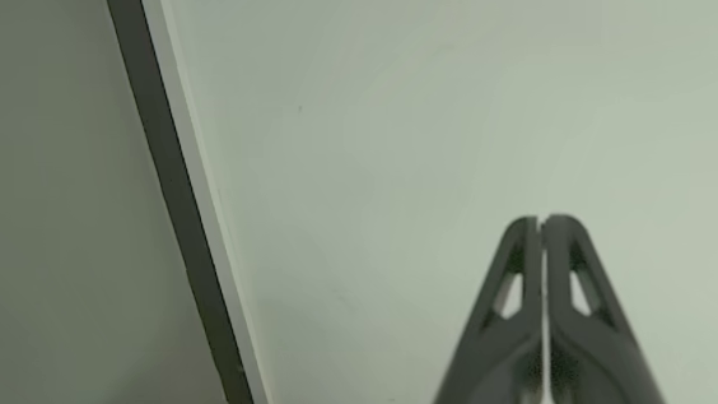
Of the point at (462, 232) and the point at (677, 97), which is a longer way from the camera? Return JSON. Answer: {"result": "point at (462, 232)"}
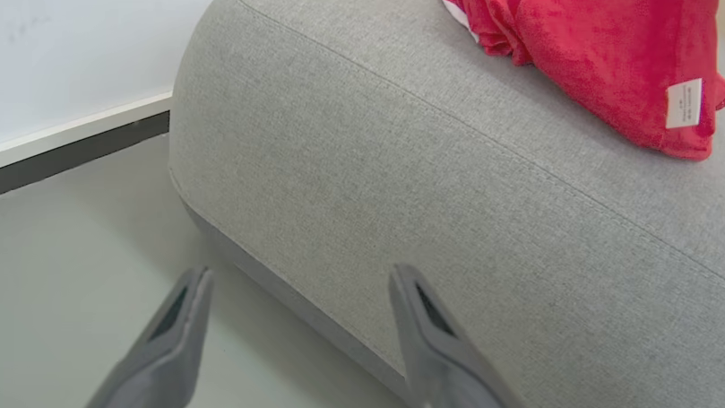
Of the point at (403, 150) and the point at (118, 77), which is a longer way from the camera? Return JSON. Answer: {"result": "point at (118, 77)"}
